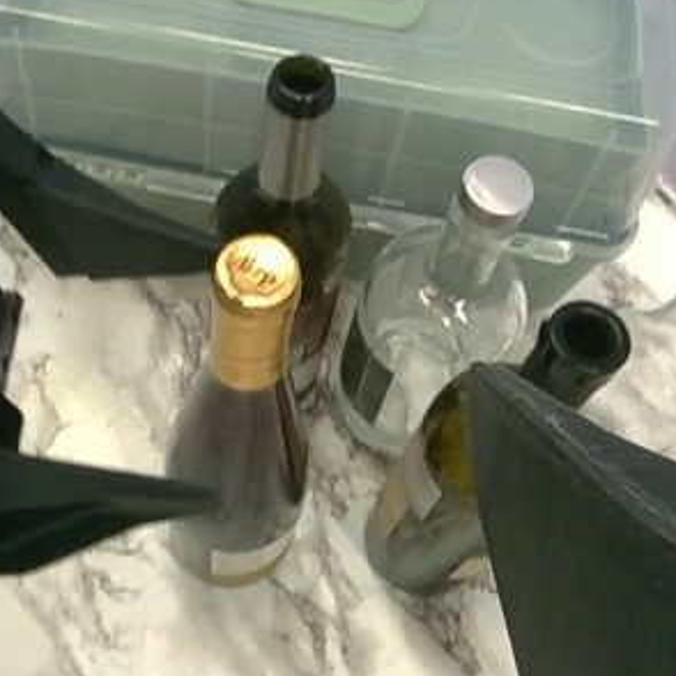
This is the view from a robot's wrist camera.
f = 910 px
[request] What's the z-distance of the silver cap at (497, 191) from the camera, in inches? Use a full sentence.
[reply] The estimated depth of the silver cap at (497, 191) from the camera is 16.2 in.
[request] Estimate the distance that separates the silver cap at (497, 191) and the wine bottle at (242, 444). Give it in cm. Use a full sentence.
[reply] The segment joining the silver cap at (497, 191) and the wine bottle at (242, 444) has a length of 16.4 cm.
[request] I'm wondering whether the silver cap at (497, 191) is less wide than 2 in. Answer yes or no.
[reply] Yes
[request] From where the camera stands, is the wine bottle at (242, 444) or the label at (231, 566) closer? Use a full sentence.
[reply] The wine bottle at (242, 444) and the label at (231, 566) differ in depth, and the closer of them is the wine bottle.
